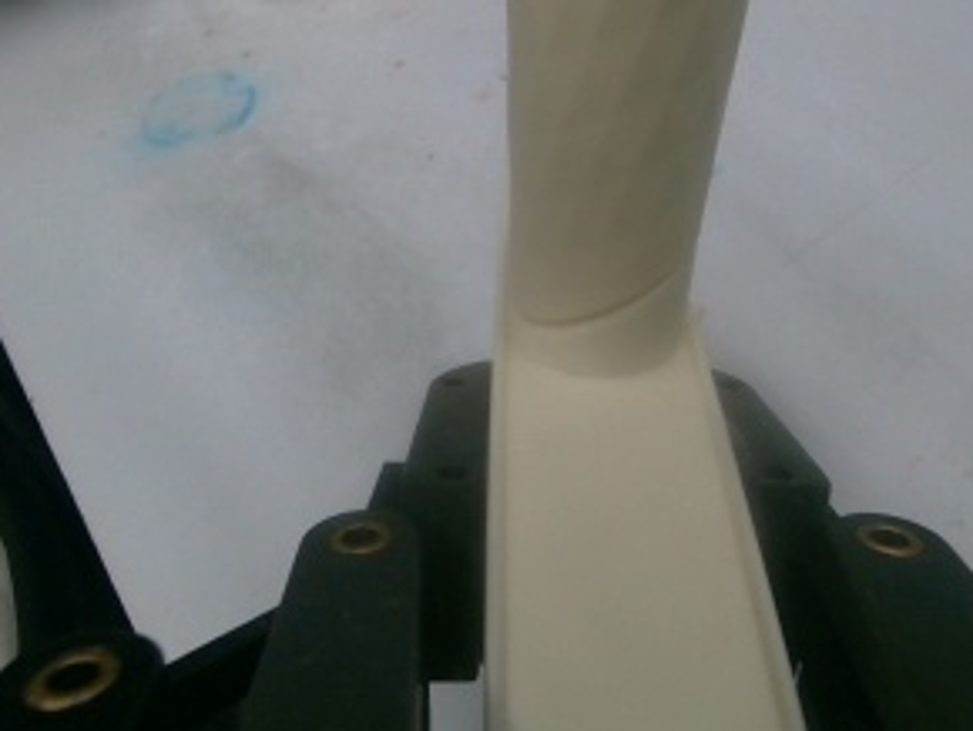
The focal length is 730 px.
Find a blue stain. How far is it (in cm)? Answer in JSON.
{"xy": [202, 108], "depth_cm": 30.1}
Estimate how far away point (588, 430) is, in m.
0.088
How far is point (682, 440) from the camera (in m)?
0.086
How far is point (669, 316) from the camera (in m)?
0.095
